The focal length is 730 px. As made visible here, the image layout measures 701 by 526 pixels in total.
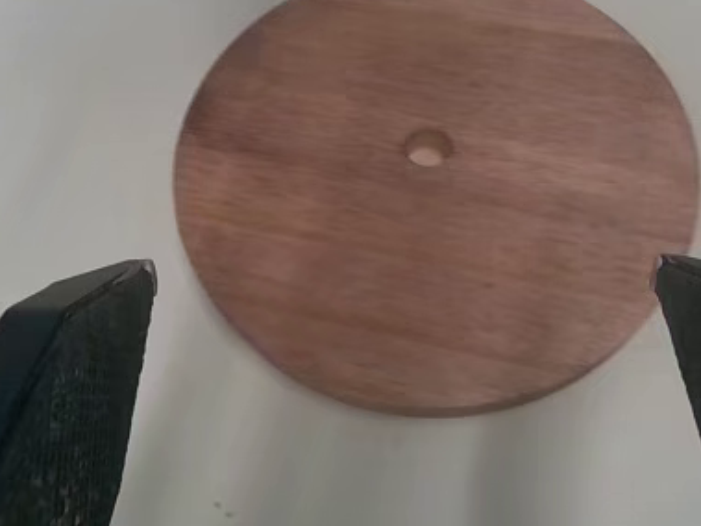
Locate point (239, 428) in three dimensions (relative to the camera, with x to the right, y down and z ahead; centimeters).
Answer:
(-2.7, 4.0, 17.9)

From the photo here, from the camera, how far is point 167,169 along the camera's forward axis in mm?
213

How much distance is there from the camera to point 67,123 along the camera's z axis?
0.223 meters

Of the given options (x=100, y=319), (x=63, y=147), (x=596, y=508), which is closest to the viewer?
(x=100, y=319)

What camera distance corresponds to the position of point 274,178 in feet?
0.650

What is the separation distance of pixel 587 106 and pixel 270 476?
13.0cm

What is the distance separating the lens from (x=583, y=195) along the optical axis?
190 millimetres

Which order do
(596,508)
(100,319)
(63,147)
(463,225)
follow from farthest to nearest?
1. (63,147)
2. (463,225)
3. (596,508)
4. (100,319)

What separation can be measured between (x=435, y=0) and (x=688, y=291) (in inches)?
6.09

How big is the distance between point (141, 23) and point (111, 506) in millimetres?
193

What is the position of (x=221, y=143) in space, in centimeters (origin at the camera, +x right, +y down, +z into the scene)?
(-3.6, -3.4, 20.4)

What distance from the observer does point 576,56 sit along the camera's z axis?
21.0 centimetres

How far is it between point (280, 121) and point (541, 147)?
73 millimetres

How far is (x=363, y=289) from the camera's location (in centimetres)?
18.3

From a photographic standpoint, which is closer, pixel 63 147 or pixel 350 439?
pixel 350 439

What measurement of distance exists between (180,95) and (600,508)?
0.537 feet

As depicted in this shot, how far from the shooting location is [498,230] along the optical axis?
187 mm

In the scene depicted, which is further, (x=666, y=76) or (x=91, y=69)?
(x=91, y=69)

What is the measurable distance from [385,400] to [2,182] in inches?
5.23

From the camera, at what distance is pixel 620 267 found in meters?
0.181

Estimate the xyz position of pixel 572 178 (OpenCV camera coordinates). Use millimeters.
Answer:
(59, -22, 192)

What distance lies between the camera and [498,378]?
0.562 ft

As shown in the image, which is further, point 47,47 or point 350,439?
point 47,47
